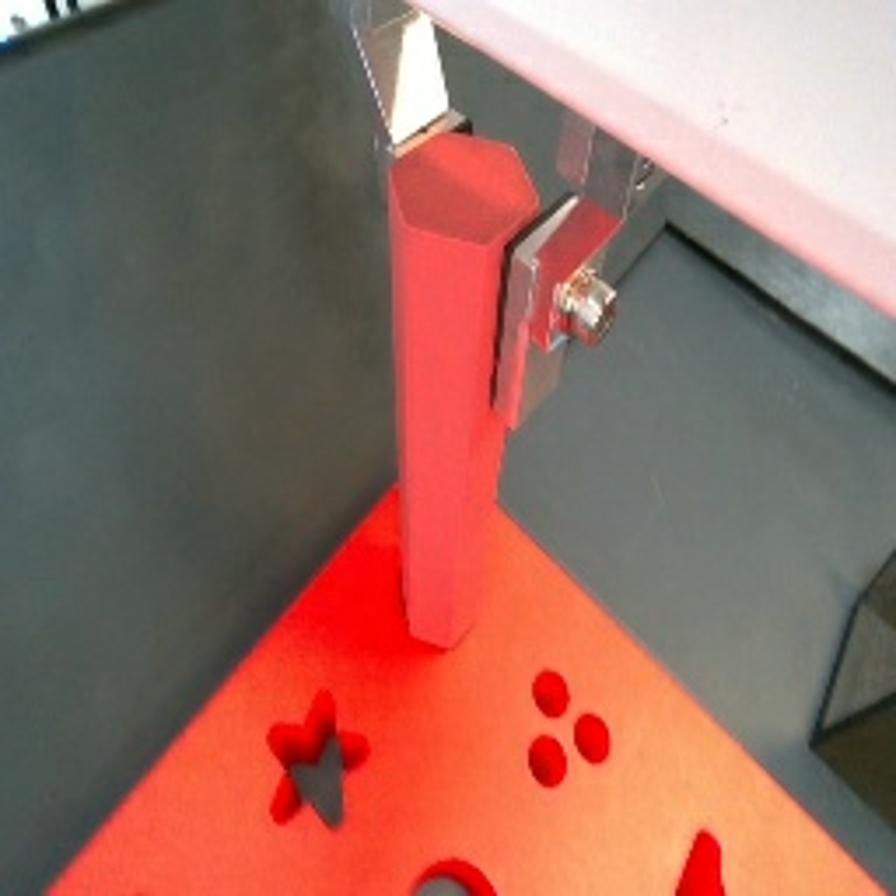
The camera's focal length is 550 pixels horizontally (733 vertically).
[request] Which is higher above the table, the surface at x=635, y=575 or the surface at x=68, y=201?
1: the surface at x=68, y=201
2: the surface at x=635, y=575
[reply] 1: the surface at x=68, y=201
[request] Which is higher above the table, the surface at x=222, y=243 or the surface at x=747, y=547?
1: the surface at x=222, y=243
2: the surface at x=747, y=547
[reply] 1: the surface at x=222, y=243
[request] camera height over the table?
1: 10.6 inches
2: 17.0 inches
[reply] 1: 10.6 inches
